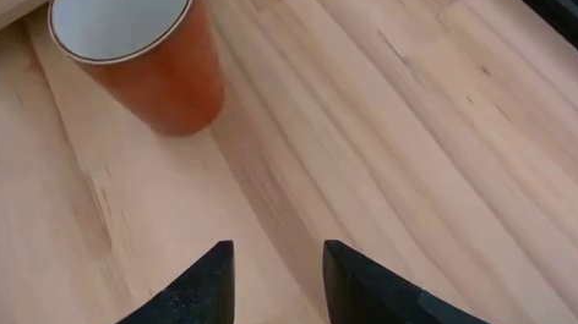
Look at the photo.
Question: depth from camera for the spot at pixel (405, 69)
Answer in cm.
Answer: 34.0

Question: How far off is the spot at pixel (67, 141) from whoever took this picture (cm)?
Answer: 33.8

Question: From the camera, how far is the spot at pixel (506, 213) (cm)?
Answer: 29.1

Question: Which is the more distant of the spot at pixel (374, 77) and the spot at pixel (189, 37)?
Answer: spot at pixel (374, 77)

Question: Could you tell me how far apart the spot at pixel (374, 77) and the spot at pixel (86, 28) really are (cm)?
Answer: 21.8

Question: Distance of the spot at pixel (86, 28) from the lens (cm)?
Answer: 23.0

